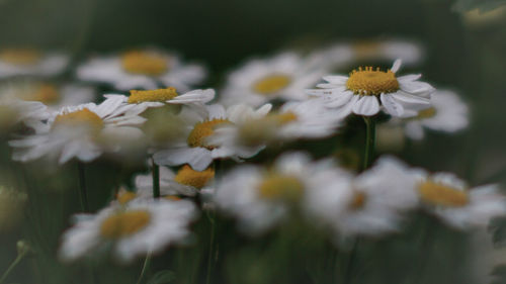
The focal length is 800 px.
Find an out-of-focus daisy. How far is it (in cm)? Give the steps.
Position in the image: (129, 229)
Edge pixels: (62, 244), (195, 215)
Apparent size = √((195 - 62)² + (244 - 215)²) = 136 px
Actual size ≈ 2.1 cm
Distance = focal length · actual size / apparent size = 800 · 2.1 / 136 = 12.4 cm
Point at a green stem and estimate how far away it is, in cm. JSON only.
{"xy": [369, 142], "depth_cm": 13.7}
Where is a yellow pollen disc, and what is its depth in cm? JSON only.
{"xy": [124, 223], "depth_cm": 12.3}
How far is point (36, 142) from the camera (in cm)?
13.2
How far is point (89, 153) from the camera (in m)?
0.12
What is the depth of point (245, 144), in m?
0.12
